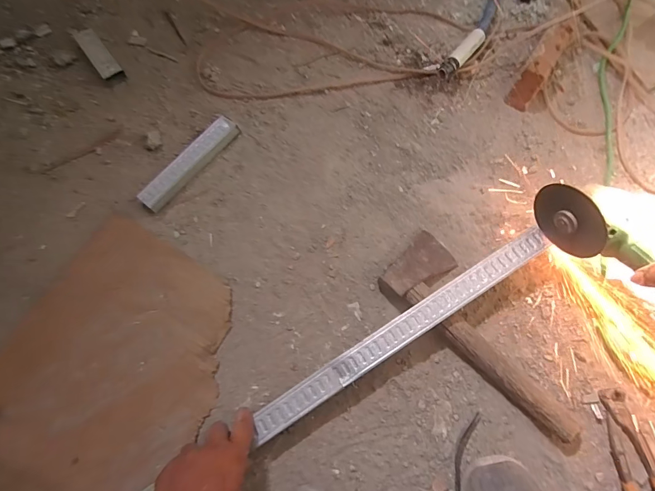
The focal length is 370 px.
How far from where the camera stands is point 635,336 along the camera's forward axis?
46.5 cm

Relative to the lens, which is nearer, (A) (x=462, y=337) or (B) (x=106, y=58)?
(A) (x=462, y=337)

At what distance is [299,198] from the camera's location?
0.578 metres

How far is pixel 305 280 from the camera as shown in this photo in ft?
1.782

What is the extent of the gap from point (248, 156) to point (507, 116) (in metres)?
0.436

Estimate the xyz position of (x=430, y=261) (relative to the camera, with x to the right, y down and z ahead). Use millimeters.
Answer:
(148, 23, 535)

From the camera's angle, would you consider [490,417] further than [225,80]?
No

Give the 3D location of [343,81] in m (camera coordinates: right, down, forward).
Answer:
(0.028, -0.282, 0.640)

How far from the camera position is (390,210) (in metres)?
0.579

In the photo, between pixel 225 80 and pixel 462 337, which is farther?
pixel 225 80

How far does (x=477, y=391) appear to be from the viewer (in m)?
0.496

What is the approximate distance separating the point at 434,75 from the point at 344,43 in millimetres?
170

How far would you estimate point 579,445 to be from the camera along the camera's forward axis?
477 mm

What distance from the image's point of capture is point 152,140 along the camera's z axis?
1.933 ft

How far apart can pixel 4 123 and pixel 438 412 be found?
79.3 centimetres

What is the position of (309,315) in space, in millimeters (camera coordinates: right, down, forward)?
(-25, 99, 528)

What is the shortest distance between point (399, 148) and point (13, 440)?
2.164ft

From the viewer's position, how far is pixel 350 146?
60.6cm

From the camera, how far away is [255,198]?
57.6 cm

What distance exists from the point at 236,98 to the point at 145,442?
526mm

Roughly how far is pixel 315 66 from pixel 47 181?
469mm
